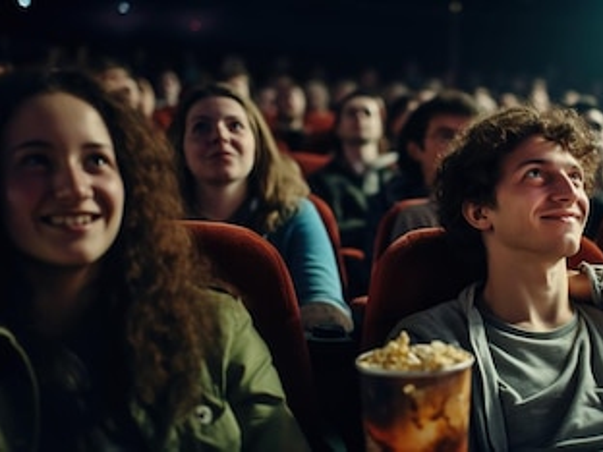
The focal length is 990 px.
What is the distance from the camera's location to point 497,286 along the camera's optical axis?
4.59 feet

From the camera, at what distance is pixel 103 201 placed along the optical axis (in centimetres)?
108

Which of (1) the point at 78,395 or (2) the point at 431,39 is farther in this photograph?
(2) the point at 431,39

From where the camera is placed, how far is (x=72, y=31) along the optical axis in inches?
317

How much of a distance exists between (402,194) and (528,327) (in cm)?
132

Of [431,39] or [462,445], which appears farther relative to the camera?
[431,39]

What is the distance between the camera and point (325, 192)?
323 centimetres

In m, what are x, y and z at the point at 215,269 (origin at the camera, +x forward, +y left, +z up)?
(1.38, 0.12, -0.06)

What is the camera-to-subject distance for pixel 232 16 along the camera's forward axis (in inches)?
344

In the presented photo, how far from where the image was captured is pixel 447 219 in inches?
58.4

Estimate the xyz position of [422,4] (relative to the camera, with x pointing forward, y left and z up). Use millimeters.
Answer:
(8820, -1063, 1956)

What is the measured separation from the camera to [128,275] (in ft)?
3.66

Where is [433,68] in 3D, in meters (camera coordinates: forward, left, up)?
(9.44, -1.25, 1.49)

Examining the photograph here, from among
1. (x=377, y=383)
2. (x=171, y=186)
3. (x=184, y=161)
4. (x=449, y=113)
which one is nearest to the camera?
(x=377, y=383)

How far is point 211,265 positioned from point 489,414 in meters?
0.42

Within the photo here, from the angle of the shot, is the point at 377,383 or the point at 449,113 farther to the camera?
the point at 449,113

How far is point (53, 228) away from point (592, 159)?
83 centimetres

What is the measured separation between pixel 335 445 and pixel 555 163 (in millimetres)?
490

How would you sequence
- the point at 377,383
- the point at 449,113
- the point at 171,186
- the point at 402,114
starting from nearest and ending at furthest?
the point at 377,383
the point at 171,186
the point at 449,113
the point at 402,114

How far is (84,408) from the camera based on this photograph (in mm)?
1049

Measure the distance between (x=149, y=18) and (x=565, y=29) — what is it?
3777 mm

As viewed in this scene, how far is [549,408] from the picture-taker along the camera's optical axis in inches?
52.3

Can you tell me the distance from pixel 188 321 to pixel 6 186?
25 cm
